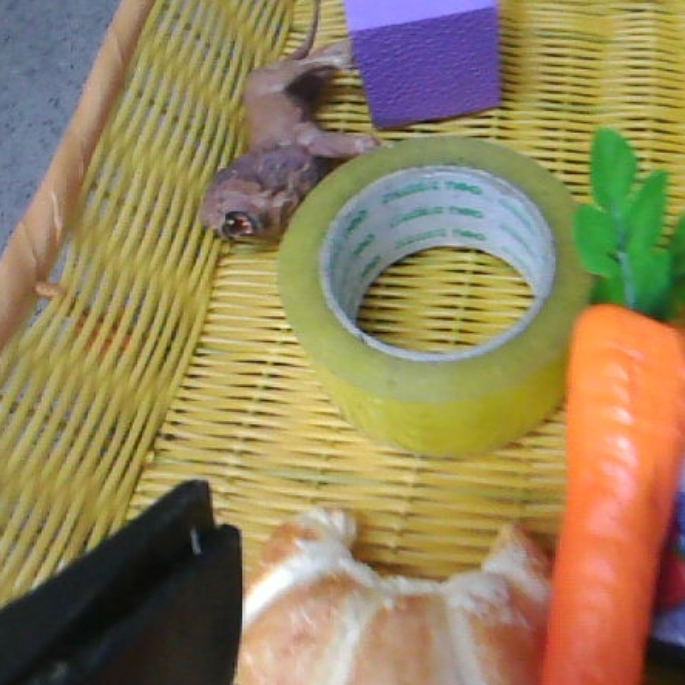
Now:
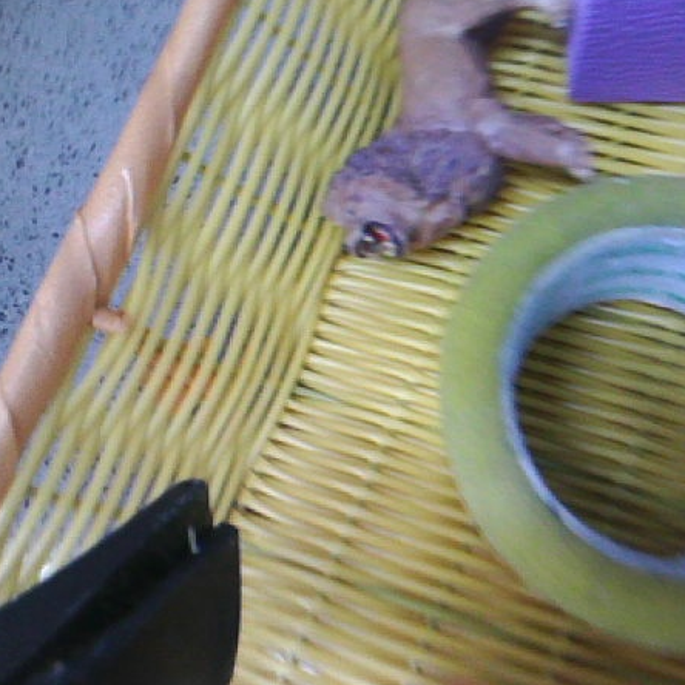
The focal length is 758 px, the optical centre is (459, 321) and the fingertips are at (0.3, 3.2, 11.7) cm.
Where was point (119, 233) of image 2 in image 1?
[50, 230]
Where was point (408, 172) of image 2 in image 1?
[254, 175]
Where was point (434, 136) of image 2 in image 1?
[269, 150]
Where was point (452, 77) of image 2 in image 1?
[278, 112]
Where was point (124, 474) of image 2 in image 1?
[67, 396]
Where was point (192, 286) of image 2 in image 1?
[107, 271]
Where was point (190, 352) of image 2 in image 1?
[110, 317]
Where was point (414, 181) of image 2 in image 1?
[259, 180]
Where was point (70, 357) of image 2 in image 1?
[20, 311]
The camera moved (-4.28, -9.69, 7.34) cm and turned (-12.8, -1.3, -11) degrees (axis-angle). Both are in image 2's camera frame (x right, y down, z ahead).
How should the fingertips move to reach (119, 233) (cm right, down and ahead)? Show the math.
In image 1: (50, 230)
Lens distortion: small
Corrected for the turn = (50, 230) rotated by (12.8, 1.3, 11) degrees = (89, -28)
Parallax in y = -28 - 233 = -261 px
Pixels from centre = -28 - 321 = -349 px
Depth = (focal length * move down - pixels from centre * move ahead) / parallax = (758 * (-9.69) - (-349) * 7.34) / (-261) = (-7345.02 - (-2561.66)) / (-261) = -4783.36 / (-261) = 18.3 cm
Right of the camera = (x - centre x) * depth / focal length = (119 - 459) * 18.3 / 758 = -8.2 cm
Down from the camera = (y - centre y) * depth / focal length = (233 - 321) * 18.3 / 758 = -2.1 cm
Offset = (right, down, depth) - fingertips = (-8.2, -2.1, 18.3) - (0.3, 3.2, 11.7) = (-8.5, -5.3, 6.6) cm
Between the fingers? no
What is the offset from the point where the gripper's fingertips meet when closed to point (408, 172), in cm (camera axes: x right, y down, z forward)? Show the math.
In image 1: (254, 175)
Lens distortion: small
Corrected for the turn = (254, 175) rotated by (12.8, 1.3, 11) degrees = (308, -48)
Parallax in y = -48 - 172 = -220 px
Pixels from centre = -48 - 321 = -369 px
Depth = (focal length * move down - pixels from centre * move ahead) / parallax = (758 * (-9.69) - (-369) * 7.34) / (-220) = (-7345.02 - (-2708.46)) / (-220) = -4636.56 / (-220) = 21.1 cm
Right of the camera = (x - centre x) * depth / focal length = (408 - 459) * 21.1 / 758 = -1.4 cm
Down from the camera = (y - centre y) * depth / focal length = (172 - 321) * 21.1 / 758 = -4.1 cm
Offset = (right, down, depth) - fingertips = (-1.4, -4.1, 21.1) - (0.3, 3.2, 11.7) = (-1.7, -7.3, 9.4) cm
Between the fingers? no
